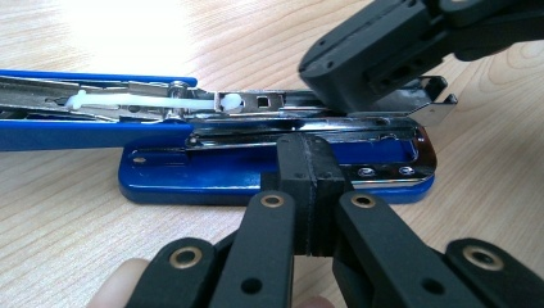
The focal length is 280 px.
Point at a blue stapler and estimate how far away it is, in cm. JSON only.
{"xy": [196, 136], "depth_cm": 10.4}
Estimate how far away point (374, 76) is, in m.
0.08
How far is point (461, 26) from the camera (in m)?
0.07
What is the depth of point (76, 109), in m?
0.09
